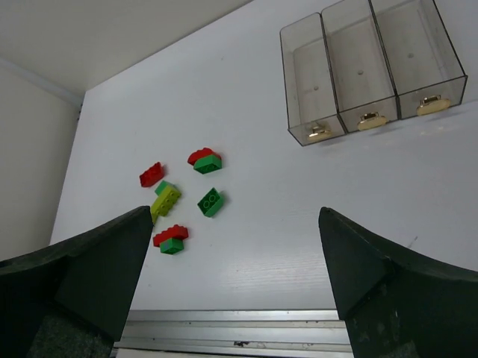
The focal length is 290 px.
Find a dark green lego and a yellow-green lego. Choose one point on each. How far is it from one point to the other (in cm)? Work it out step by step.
Dark green lego: pixel (173, 245), depth ≈ 54.9 cm
Yellow-green lego: pixel (169, 194), depth ≈ 59.5 cm
Gap across the image ≈ 9.6 cm
Depth gap = 59.5 − 54.9 = 4.6 cm
Straight-line distance = √(gap across the image² + depth gap²) = √(9.6² + 4.6²) = 10.6 cm
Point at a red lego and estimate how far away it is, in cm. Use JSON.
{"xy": [153, 174], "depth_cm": 65.6}
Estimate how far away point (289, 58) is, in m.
0.569
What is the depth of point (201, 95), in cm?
69.2
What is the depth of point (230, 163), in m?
0.579
